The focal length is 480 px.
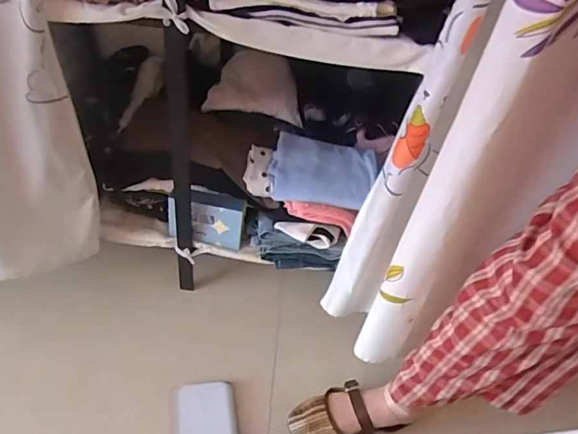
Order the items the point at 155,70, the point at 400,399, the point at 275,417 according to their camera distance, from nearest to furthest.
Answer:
the point at 400,399 → the point at 275,417 → the point at 155,70

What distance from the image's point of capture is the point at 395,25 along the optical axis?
0.621 meters

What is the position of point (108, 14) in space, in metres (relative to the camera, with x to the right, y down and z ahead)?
(-0.239, -0.268, 0.621)

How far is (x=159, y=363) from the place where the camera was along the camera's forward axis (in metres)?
0.947

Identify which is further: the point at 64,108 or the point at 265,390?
the point at 265,390

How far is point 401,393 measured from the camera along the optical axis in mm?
800

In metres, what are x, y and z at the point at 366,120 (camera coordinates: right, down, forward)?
(0.159, -0.199, 1.014)

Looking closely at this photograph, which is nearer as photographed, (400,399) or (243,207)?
(400,399)

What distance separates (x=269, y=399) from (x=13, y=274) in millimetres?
530

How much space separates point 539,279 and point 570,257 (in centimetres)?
3.9

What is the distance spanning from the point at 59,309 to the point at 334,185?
612 millimetres

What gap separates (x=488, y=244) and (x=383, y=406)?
32.3cm

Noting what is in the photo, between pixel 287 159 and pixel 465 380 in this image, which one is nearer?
pixel 465 380

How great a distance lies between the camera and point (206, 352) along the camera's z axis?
0.976 meters

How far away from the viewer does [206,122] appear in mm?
975

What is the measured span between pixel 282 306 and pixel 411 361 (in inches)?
13.15

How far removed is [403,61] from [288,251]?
0.411 metres

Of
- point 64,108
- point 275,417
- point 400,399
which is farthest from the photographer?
point 275,417

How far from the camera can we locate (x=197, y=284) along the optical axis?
41.75 inches

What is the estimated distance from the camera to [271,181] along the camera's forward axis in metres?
0.901

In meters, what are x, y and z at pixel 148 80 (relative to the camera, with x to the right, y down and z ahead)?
(-0.326, -0.317, 1.098)

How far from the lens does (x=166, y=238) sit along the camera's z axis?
94.3 cm

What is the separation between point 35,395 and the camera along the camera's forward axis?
2.785ft
